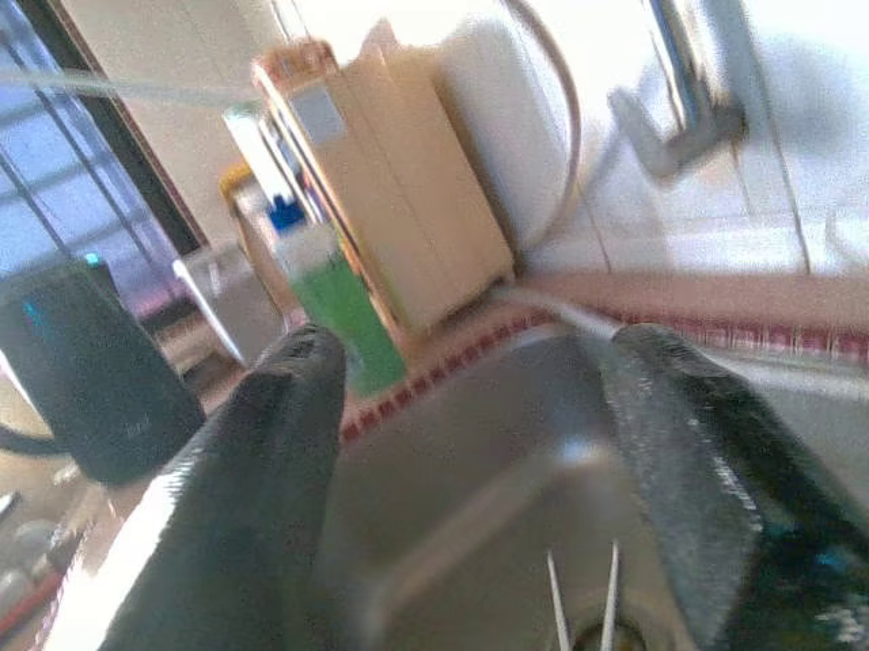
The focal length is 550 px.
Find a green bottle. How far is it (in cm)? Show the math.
Pixel: (330, 292)
Edge pixels: (295, 228), (384, 386)
Size in the image = √((384 - 295)² + (386 - 228)²) = 181 px
True size ≈ 16.3 cm
Distance = focal length × true size / size in the image = 550 × 16.3 / 181 = 49.5 cm
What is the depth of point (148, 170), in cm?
98.8
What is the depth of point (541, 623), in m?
0.40
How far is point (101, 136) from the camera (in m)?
1.02
